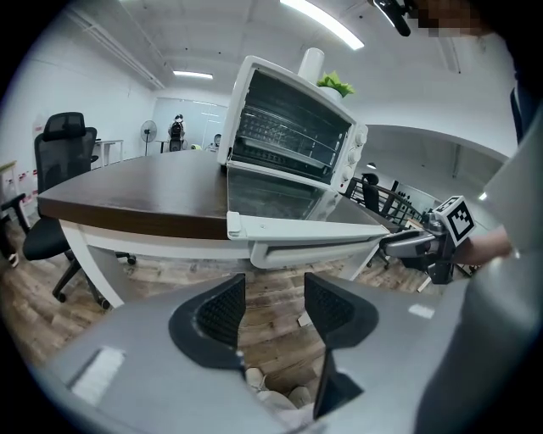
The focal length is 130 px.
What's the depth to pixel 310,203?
Roughly 20.8 cm.

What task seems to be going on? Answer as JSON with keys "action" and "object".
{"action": "opening or closing the door", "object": "toaster oven"}

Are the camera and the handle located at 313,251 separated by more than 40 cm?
No.

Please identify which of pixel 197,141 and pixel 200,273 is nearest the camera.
Pixel 200,273.

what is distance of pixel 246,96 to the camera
Roughly 22.0 cm.

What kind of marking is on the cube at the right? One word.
Checkered

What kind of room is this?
It is a white-walled, office-like room with desks, chairs and a wood-look floor.

